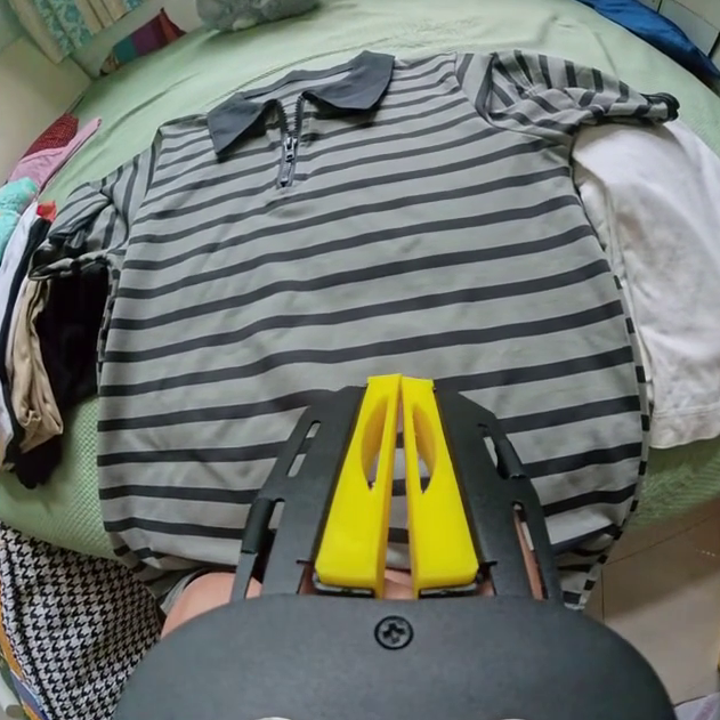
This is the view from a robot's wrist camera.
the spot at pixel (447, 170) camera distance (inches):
11.0
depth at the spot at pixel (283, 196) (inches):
12.6
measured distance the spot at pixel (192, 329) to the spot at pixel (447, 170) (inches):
11.7
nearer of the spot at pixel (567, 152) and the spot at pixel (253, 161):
spot at pixel (567, 152)
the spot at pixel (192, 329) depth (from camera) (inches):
11.9
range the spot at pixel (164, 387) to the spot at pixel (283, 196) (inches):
9.1
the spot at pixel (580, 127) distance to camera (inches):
8.5
